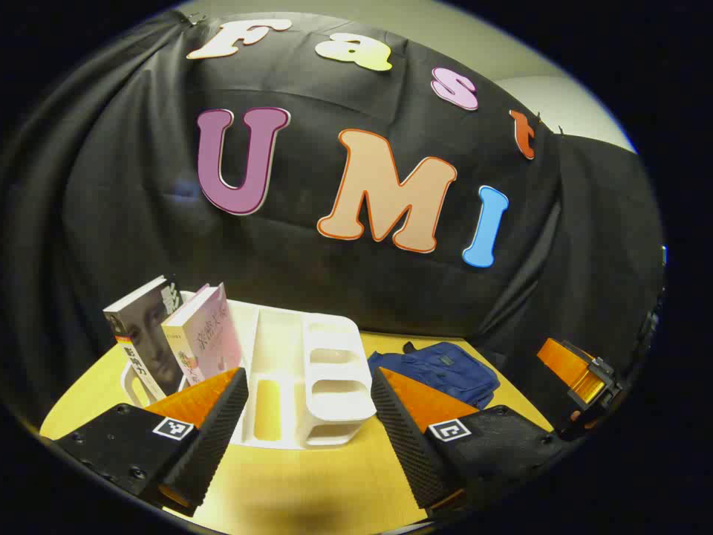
1. Which is nearer in depth, the point at (289, 265) or the pink book at pixel (206, 334)?
1: the point at (289, 265)
2: the pink book at pixel (206, 334)
2
2. Need depth of the point at (195, 354) from the camera.
1: 0.102 m
2: 0.210 m
2
3. How far is the point at (350, 411) from where the picture was taken?
1: 0.415 m
2: 0.235 m
3: 0.133 m
2
4. Please determine how far apart the point at (128, 232) and the pink book at pixel (206, 334) are.
1: 0.470 m
2: 0.945 m
1
